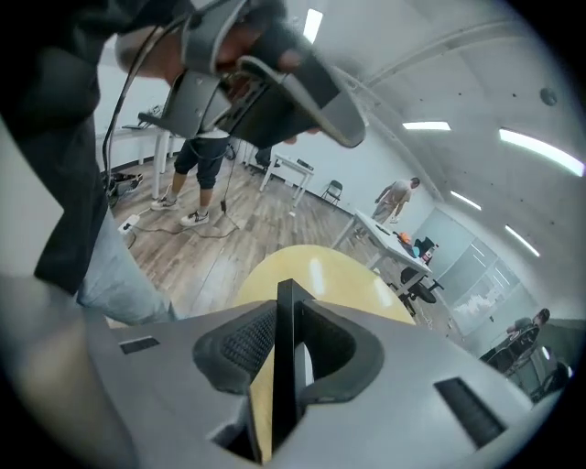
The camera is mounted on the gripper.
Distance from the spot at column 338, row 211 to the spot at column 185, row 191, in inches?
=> They're about 166.7 in apart.
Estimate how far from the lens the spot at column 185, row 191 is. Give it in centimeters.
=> 148.0 cm or so.
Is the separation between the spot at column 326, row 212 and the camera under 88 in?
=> No
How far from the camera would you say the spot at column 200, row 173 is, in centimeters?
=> I'd say 102.1 cm.
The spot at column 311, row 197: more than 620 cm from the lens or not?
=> No
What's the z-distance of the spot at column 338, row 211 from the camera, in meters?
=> That's 4.510 m.
